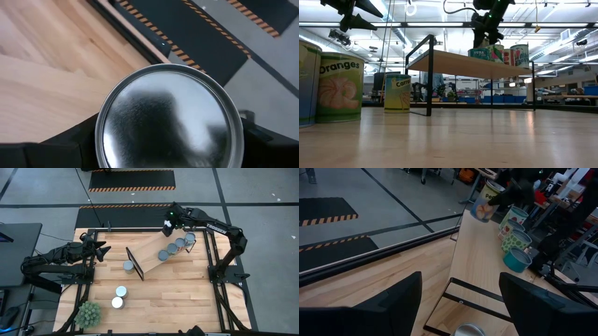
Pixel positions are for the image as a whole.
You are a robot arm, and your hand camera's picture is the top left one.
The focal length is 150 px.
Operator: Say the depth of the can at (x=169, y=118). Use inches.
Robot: Around 2.8 inches
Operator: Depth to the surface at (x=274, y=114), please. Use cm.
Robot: Around 126.8 centimetres
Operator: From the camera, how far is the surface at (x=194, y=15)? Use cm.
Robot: Around 146.4 centimetres
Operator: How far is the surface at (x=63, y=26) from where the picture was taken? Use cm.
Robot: Around 39.5 centimetres
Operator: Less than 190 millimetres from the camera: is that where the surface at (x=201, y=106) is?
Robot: Yes
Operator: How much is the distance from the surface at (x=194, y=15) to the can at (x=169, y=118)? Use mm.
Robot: Around 1616 millimetres
